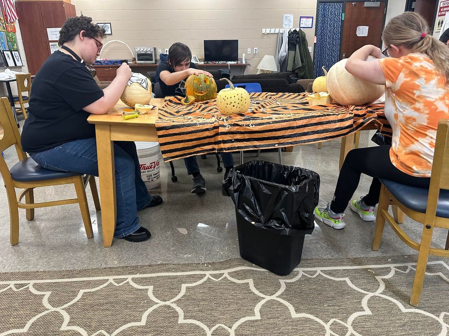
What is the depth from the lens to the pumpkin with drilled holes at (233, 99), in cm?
152.5
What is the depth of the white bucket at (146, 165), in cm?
235.9
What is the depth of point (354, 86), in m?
1.597
